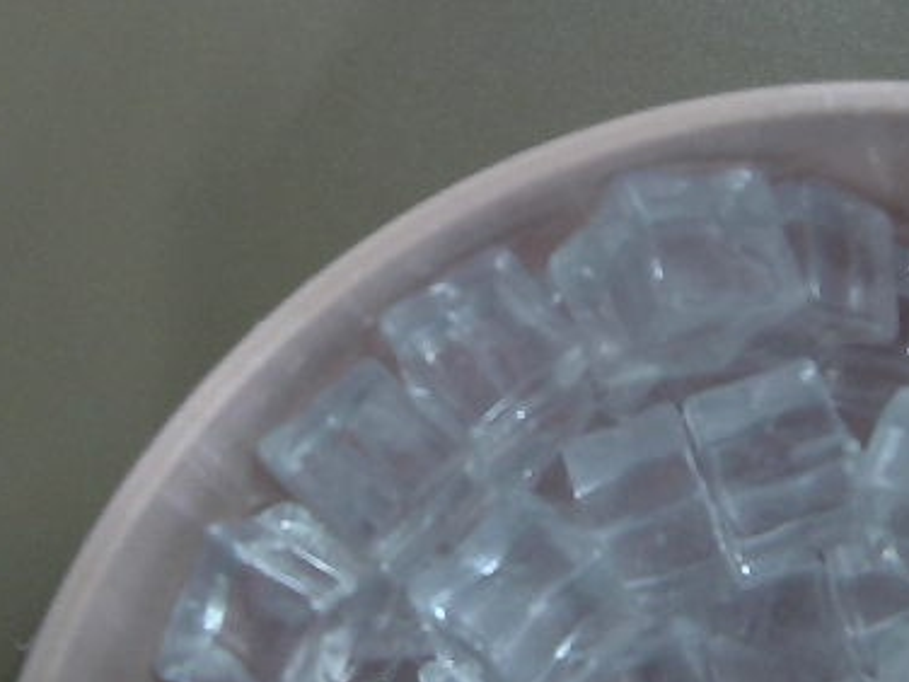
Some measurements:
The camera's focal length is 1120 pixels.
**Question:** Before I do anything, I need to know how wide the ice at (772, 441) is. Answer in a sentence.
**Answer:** That'd be about 1 inch.

